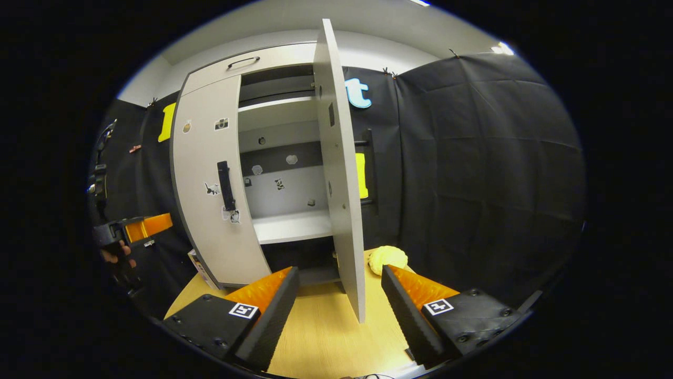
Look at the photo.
### Answer this for the image: the surface at (203, 213) closer to the camera than the surface at (334, 98)?
no

### Determine whether the surface at (345, 310) is positioned farther from the camera than the surface at (388, 112).
no

### Depth check: which is nearer the camera, the surface at (388, 202) or the surface at (209, 193)?
surface at (209, 193)

### Give me the depth of the surface at (379, 177). [metres] Number only.
1.070

